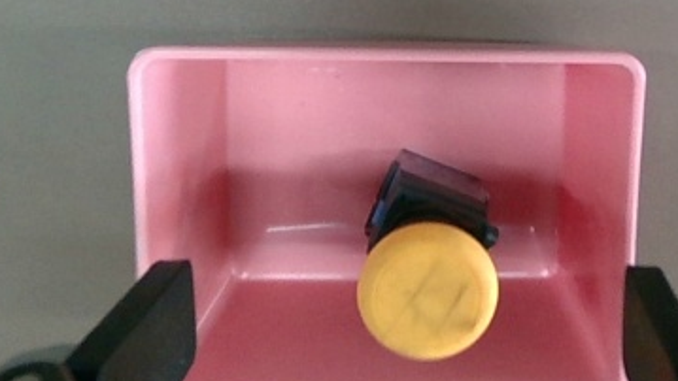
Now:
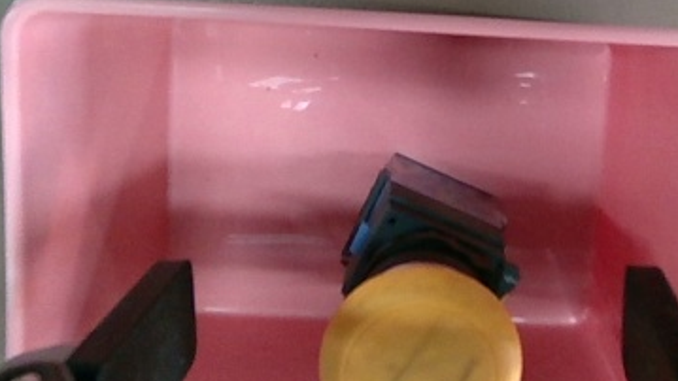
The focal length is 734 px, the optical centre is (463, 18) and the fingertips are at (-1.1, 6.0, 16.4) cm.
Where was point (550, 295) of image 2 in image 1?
[528, 254]
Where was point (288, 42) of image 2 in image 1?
[317, 69]
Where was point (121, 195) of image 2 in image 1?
[203, 186]
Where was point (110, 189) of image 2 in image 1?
[197, 181]
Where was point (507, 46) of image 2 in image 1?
[482, 65]
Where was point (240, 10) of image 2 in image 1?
[283, 51]
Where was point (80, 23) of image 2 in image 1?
[171, 65]
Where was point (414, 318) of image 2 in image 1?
[421, 258]
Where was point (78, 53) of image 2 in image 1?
[171, 86]
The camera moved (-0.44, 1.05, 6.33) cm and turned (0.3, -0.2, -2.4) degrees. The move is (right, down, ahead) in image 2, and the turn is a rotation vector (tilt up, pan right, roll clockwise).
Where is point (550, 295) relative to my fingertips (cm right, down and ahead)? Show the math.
Same point in image 1: (528, 254)
Lens distortion: small
With the camera's turn undone = (528, 254) rotated by (-0.3, 0.2, 2.4) degrees = (521, 261)
Shift in y = 261 - 295 = -34 px
Pixels from centre = 261 - 18 = 243 px
Depth = (focal length × move down - pixels from centre × move ahead) / shift = (734 × 1.05 - 243 × 6.33) / (-34) = (770.7 - 1538.19) / (-34) = -767.49 / (-34) = 22.6 cm
Right of the camera = (x - centre x) × depth / focal length = (550 - 463) × 22.6 / 734 = 2.7 cm
Down from the camera = (y - centre y) × depth / focal length = (295 - 18) × 22.6 / 734 = 8.5 cm
From the fingertips = (right, down, depth) - fingertips = (2.7, 8.5, 22.6) - (-1.1, 6.0, 16.4) = (3.8, 2.5, 6.2) cm
Between the fingers? no
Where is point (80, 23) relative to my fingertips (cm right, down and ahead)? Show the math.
Same point in image 1: (171, 65)
Lens distortion: small
With the camera's turn undone = (171, 65) rotated by (-0.3, 0.2, 2.4) degrees = (172, 57)
Shift in x = 172 - 80 = 92 px
Pixels from centre = 172 - 463 = -291 px
Depth = (focal length × move right - pixels from centre × move ahead) / shift = (734 × (-0.44) - (-291) × 6.33) / 92 = (-322.96 - (-1842.03)) / 92 = 1519.07 / 92 = 16.5 cm
Right of the camera = (x - centre x) × depth / focal length = (80 - 463) × 16.5 / 734 = -8.6 cm
Down from the camera = (y - centre y) × depth / focal length = (23 - 18) × 16.5 / 734 = 0.1 cm
From the fingertips = (right, down, depth) - fingertips = (-8.6, 0.1, 16.5) - (-1.1, 6.0, 16.4) = (-7.5, -5.9, 0.1) cm
Between the fingers? no
